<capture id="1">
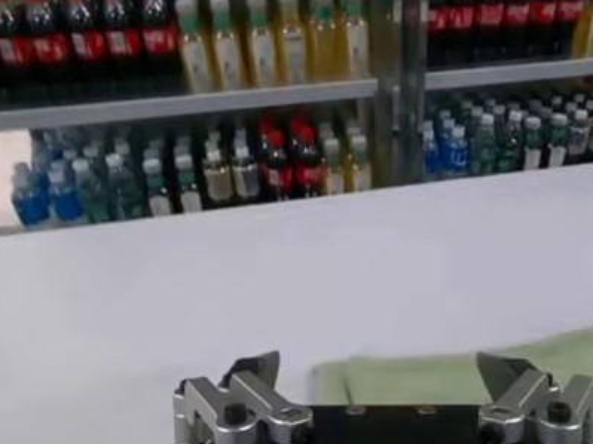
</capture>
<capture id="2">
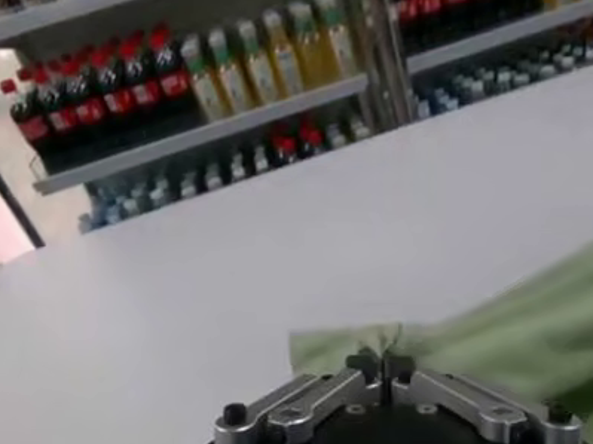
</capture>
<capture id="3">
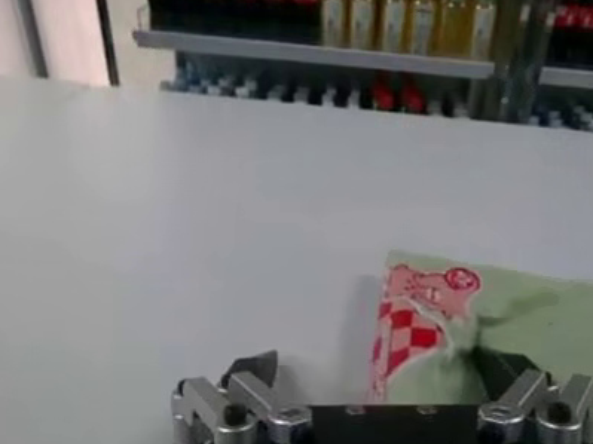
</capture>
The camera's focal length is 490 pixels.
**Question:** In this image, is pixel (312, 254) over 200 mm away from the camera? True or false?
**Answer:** true

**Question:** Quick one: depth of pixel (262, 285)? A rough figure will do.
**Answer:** roughly 288 mm

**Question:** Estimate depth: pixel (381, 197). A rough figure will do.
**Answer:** roughly 382 mm

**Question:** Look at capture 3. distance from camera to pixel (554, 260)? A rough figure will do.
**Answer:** roughly 312 mm

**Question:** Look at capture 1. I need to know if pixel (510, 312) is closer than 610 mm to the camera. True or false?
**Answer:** true

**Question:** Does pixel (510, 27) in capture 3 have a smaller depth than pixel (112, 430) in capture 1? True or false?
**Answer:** false

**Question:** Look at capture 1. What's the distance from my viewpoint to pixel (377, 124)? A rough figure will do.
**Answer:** roughly 1187 mm

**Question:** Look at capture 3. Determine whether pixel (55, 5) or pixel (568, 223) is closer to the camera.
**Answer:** pixel (568, 223)

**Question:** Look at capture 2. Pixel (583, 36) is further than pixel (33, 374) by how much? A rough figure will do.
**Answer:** roughly 1017 mm

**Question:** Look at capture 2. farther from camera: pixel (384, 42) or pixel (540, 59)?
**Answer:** pixel (540, 59)

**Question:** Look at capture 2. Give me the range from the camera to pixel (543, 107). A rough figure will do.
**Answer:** roughly 543 mm

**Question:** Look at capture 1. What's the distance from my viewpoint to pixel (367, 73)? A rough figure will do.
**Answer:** roughly 1134 mm

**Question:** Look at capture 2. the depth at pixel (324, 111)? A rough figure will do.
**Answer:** roughly 1495 mm

